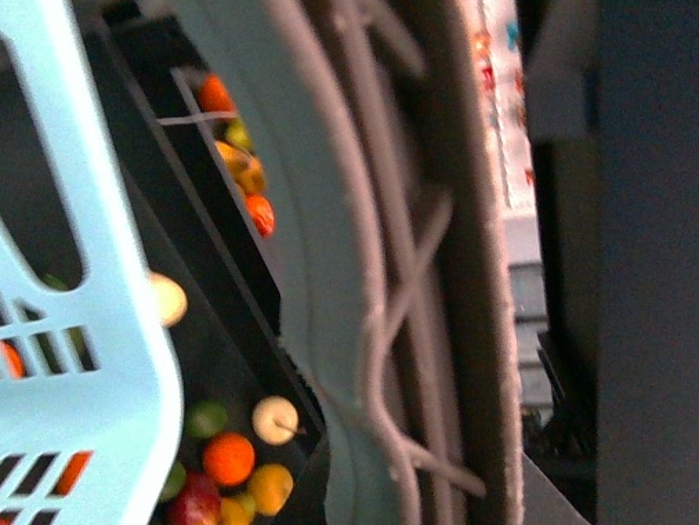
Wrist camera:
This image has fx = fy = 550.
Give an estimate of the distance between the spot at pixel (129,246) and the spot at pixel (235,437). In inches, please. Return JSON.
Answer: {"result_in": 28.0}
Taking depth into account, what's the distance between the spot at pixel (565,76) and the spot at pixel (116,333), in inches? Return JSON.
Answer: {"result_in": 8.8}
Point to a pale mint basket. Return JSON.
Answer: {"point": [22, 282]}
